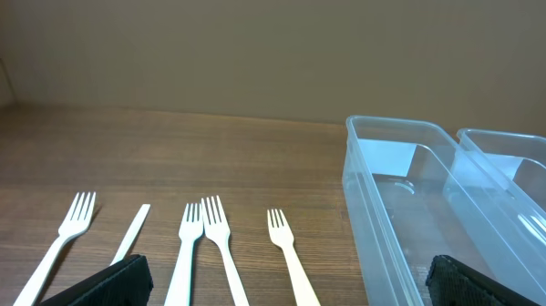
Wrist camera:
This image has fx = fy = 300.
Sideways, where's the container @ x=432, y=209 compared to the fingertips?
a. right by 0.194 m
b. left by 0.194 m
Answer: a
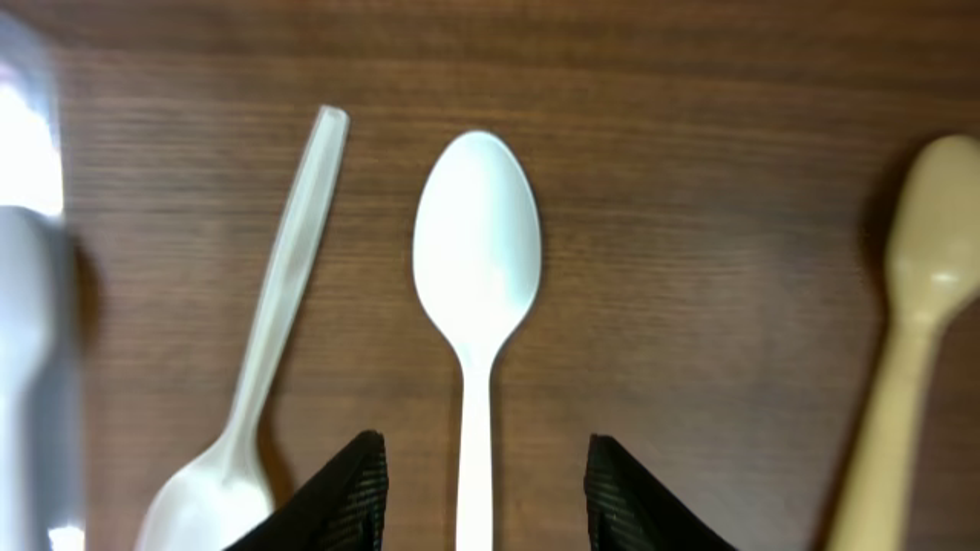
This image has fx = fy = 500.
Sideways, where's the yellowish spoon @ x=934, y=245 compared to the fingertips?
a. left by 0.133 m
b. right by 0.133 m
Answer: b
